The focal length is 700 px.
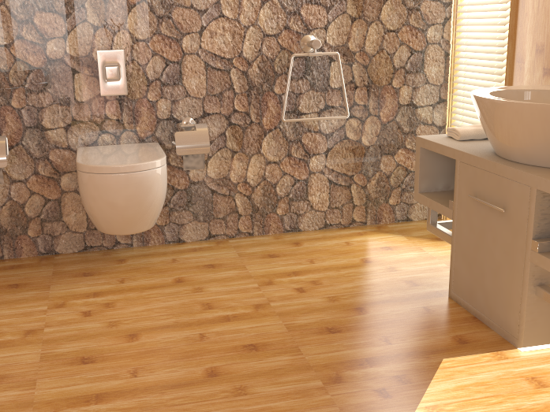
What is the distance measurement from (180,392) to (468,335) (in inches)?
39.2

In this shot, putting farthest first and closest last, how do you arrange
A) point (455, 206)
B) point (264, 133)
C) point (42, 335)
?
point (264, 133), point (455, 206), point (42, 335)

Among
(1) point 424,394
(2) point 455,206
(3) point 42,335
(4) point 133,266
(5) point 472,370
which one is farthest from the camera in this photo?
(4) point 133,266

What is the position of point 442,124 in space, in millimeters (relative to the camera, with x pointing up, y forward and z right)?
(408, 3581, 841)

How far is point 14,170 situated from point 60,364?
4.02 ft

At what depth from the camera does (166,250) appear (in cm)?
330

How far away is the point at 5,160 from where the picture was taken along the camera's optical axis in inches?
116

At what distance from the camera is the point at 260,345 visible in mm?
2310

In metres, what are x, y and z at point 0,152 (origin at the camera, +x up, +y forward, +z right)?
(0.23, 2.94, -1.17)

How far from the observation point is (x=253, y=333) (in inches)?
94.5

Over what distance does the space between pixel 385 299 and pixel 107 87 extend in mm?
1531

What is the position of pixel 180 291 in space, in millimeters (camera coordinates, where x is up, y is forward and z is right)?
(-346, 2789, -381)

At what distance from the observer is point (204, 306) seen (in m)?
2.64

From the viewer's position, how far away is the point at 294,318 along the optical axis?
2.52m

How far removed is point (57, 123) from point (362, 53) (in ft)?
4.80

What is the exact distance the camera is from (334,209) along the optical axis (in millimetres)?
3548

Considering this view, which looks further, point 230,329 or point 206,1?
point 206,1

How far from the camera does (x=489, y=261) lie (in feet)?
7.84

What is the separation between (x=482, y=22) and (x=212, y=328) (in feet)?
6.24

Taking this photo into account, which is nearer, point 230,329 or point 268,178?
point 230,329

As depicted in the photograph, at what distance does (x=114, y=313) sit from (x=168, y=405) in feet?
2.37

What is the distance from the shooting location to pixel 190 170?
3.31 metres

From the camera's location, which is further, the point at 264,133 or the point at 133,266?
the point at 264,133
